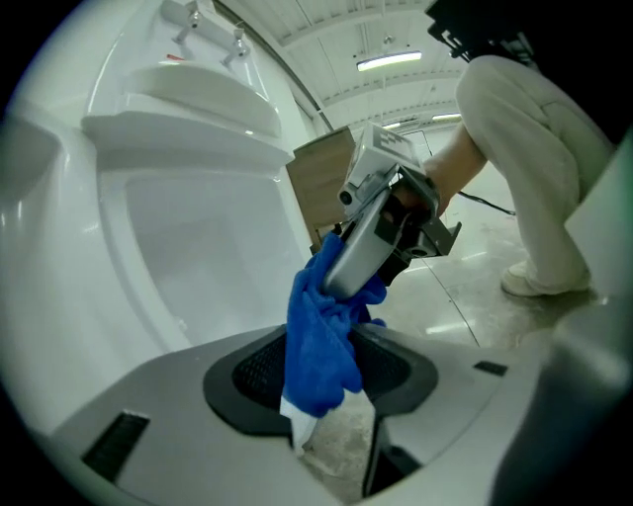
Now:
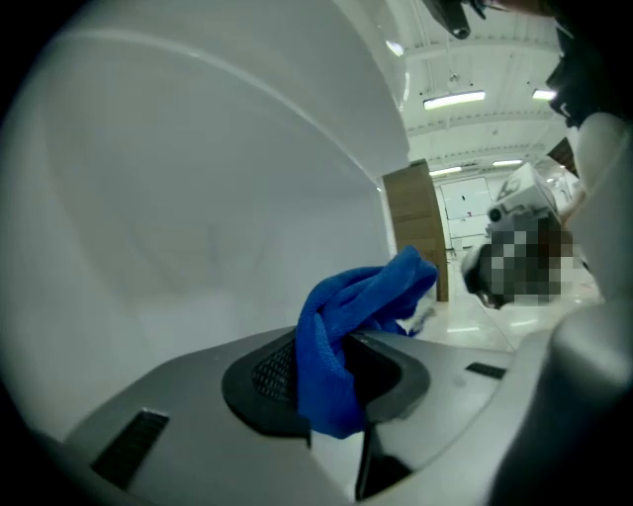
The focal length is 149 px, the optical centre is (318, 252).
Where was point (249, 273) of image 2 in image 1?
[212, 246]
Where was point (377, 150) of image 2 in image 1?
[263, 159]
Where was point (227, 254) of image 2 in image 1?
[196, 237]
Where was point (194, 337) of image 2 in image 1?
[190, 291]
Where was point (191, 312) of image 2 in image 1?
[185, 276]
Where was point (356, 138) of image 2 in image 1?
[247, 160]
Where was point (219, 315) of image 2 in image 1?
[201, 275]
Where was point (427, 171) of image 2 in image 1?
[350, 136]
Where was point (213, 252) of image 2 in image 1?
[187, 238]
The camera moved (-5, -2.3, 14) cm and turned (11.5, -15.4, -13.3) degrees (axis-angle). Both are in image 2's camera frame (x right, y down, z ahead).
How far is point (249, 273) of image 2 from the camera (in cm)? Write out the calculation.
Same point in image 1: (212, 246)
Lens distortion: too large to triangulate
Depth ≈ 19.0 cm
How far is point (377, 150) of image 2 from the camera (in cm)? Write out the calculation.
Same point in image 1: (263, 159)
Lens distortion: too large to triangulate
Depth ≈ 11.6 cm
